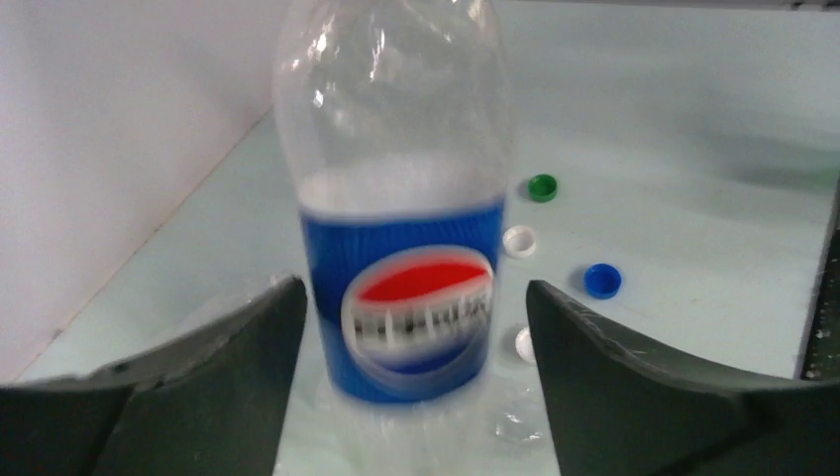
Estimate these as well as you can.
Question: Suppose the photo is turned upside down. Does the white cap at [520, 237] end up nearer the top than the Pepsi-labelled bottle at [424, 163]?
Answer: yes

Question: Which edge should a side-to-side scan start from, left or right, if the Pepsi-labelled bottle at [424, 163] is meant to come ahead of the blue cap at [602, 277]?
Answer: left

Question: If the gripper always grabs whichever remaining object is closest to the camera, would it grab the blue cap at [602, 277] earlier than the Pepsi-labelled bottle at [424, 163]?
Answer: no

